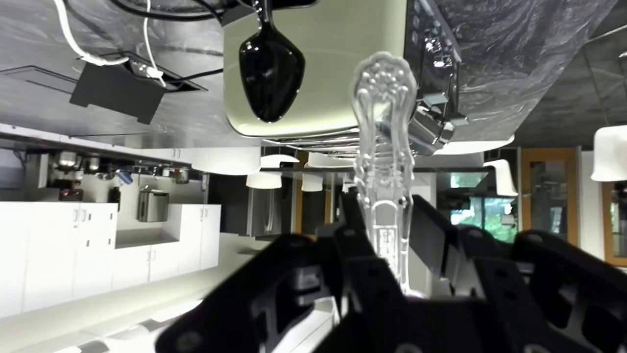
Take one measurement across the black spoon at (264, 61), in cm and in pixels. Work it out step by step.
Actual size ≈ 5.2 cm
Opposite edges: (239, 61), (304, 61)
Apparent size = 304 - 239 = 65 px
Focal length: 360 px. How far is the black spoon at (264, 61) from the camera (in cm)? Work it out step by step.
Depth = focal length · actual size / apparent size = 360 · 5.2 / 65 = 28.8 cm
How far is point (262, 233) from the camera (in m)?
5.45
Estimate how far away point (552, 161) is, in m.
5.45
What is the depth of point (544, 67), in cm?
63.9
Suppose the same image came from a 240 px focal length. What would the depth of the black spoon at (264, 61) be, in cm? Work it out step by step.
Depth = focal length · actual size / apparent size = 240 · 5.2 / 65 = 19.2 cm
